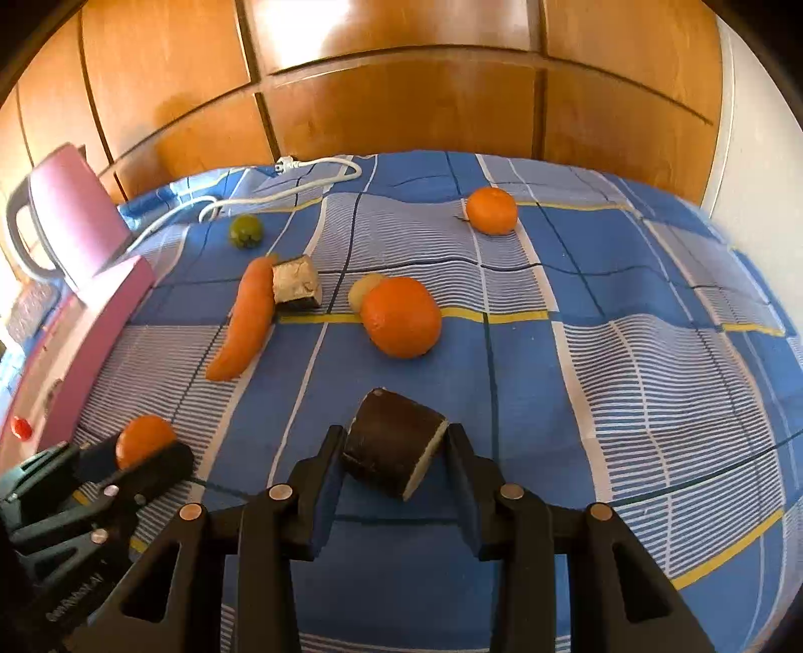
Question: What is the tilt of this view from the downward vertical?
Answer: Roughly 42°

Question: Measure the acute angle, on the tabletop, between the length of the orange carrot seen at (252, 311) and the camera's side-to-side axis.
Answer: Roughly 90°

